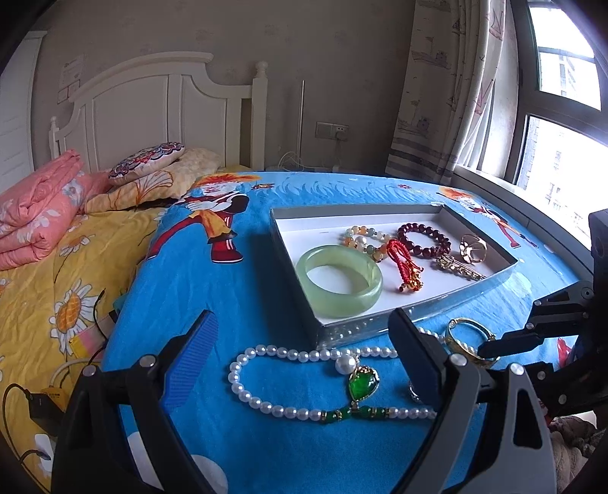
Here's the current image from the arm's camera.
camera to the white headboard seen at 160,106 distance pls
From the viewpoint of this photo, the white headboard seen at 160,106 is 0.873 m away.
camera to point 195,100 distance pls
From the viewpoint of this photo, point 195,100 is 0.900 m away.
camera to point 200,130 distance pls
From the viewpoint of this photo, point 200,130 is 0.993 m away.
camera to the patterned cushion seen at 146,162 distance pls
From the viewpoint of this photo, the patterned cushion seen at 146,162 is 0.711 m away.
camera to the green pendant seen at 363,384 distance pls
From the viewpoint of this photo, the green pendant seen at 363,384 is 0.130 m away.
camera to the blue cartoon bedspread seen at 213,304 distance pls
From the viewpoint of this photo, the blue cartoon bedspread seen at 213,304 is 0.181 m away.
